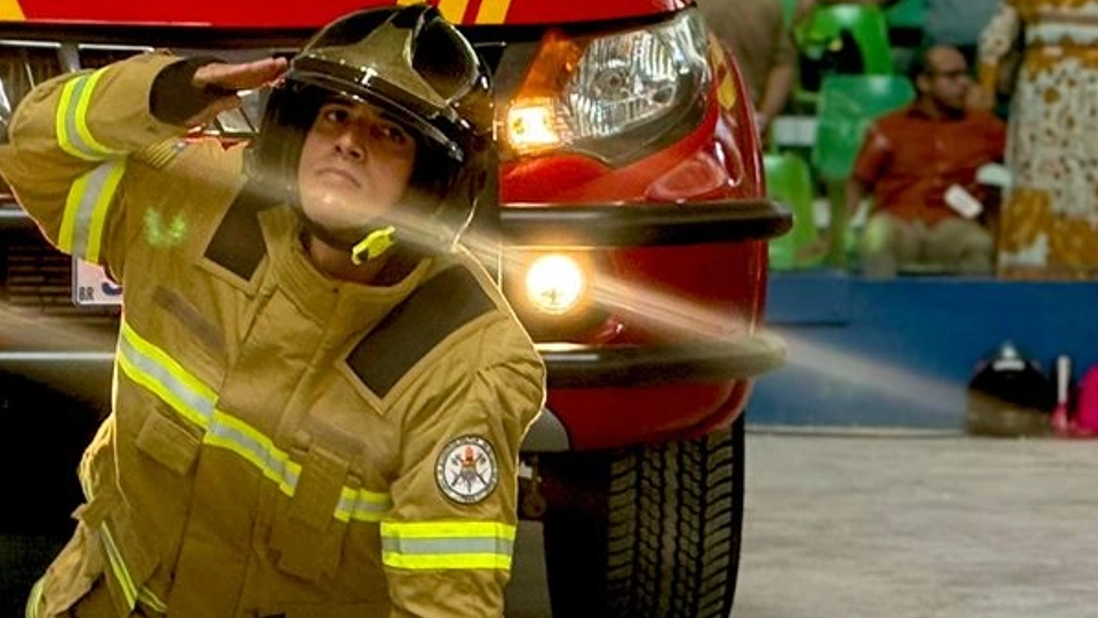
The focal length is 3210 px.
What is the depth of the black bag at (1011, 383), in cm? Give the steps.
Edges: (1011, 341), (1011, 437)
Actual span ~ 28.1 cm
Span in pixels = 437 - 341 = 96 px
Depth = focal length * actual span / span in pixels = 3210 * 28.1 / 96 = 939.6 cm
